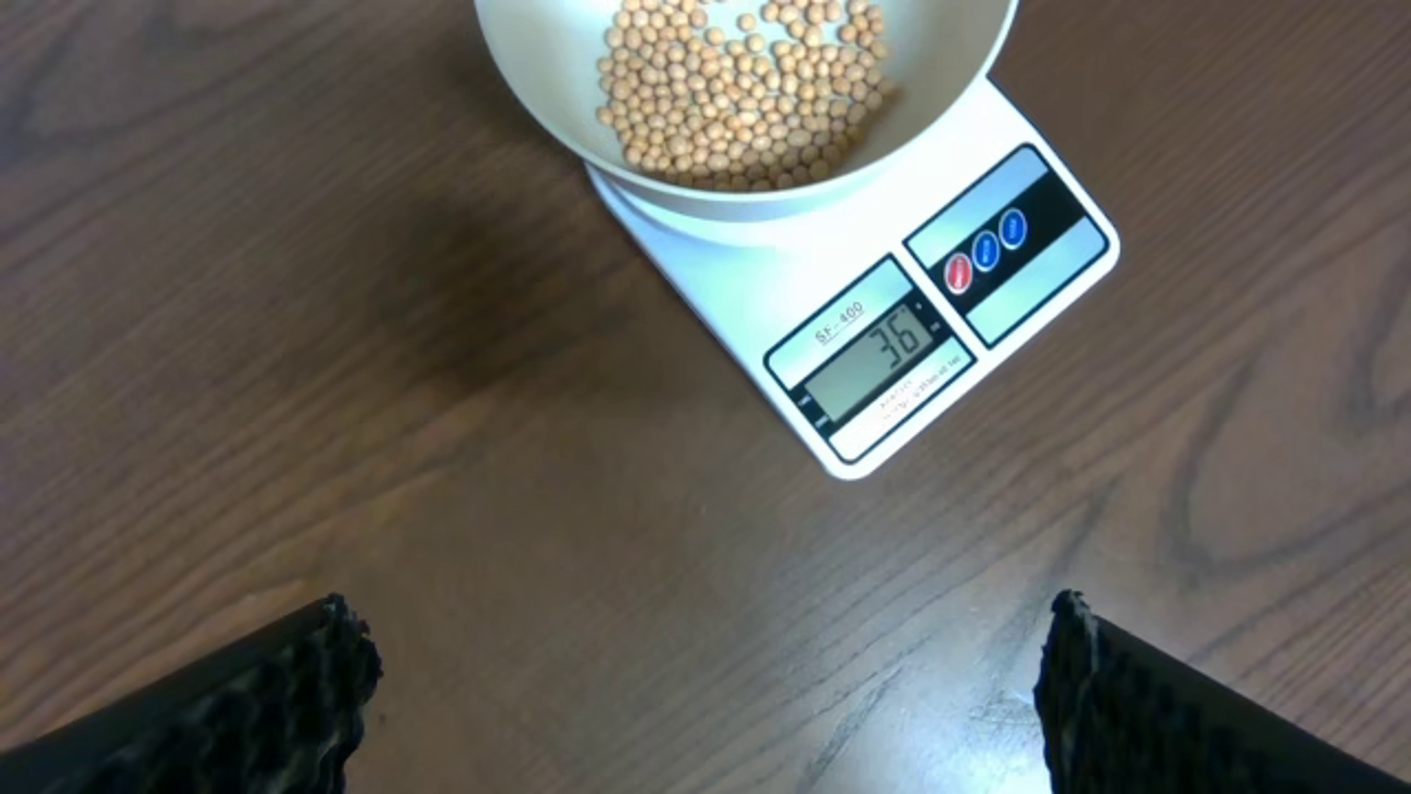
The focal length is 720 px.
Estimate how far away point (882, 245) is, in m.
0.287
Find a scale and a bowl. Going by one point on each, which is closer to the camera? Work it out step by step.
Scale: at (869, 298), depth: about 28.6 cm
Bowl: at (545, 34), depth: about 25.5 cm
Compare the depths: 25.5 < 28.6
Answer: bowl
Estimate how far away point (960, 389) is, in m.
0.286
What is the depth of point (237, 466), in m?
0.308
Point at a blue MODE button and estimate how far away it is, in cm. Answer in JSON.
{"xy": [1010, 221], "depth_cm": 28.9}
